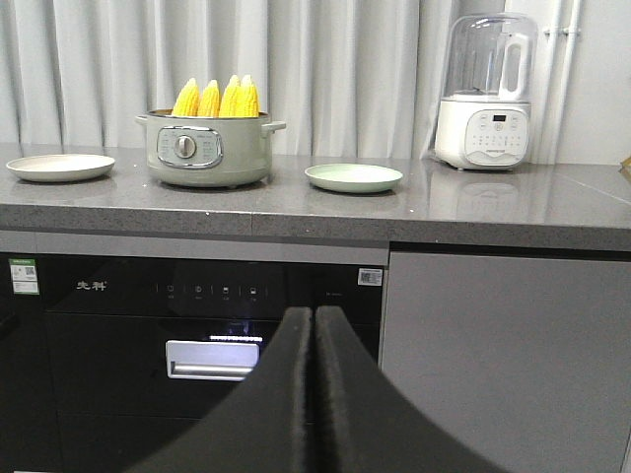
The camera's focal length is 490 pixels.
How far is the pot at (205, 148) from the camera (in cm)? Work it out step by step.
True size ≈ 23.6 cm
Opposite edges: (146, 147), (270, 151)
Size in pixels = √((270 - 146)² + (151 - 147)²) = 124 px
Distance from the camera = focal length × true size / size in pixels = 490 × 23.6 / 124 = 93.3 cm
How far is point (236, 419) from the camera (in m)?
0.07
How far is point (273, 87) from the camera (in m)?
1.37
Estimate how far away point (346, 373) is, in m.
0.09
